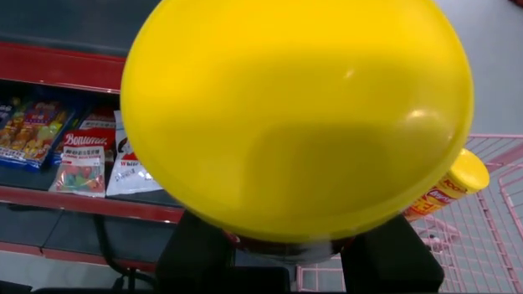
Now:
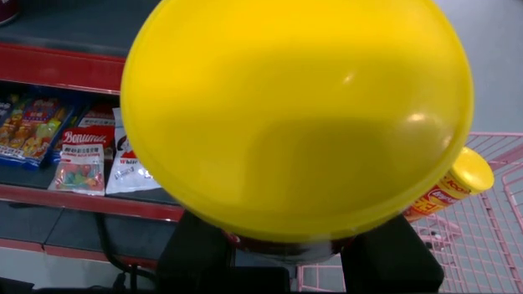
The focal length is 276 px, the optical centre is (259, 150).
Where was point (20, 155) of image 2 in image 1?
[21, 157]
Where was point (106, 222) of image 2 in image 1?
[106, 225]
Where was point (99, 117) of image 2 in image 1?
[100, 120]
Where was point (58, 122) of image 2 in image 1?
[59, 125]
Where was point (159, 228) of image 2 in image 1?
[158, 230]
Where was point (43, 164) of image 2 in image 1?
[43, 166]
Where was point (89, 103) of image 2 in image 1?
[90, 106]
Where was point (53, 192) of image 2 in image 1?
[53, 193]
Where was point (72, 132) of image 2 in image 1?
[73, 134]
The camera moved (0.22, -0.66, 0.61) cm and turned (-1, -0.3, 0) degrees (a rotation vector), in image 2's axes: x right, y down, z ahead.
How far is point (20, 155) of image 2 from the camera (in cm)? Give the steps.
Same point in image 1: (21, 157)
Lens distortion: small
Corrected for the turn = (21, 157) rotated by (1, 0.3, 0) degrees = (24, 152)
Shift in x = 24 - 20 = 4 px, too small to triangulate
Estimated depth ≈ 64.4 cm
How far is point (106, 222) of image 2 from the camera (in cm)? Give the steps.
Same point in image 1: (106, 225)
Lens distortion: small
Corrected for the turn = (106, 225) rotated by (1, 0.3, 0) degrees = (109, 220)
Shift in x = 109 - 106 = 3 px, too small to triangulate
Estimated depth ≈ 99.4 cm
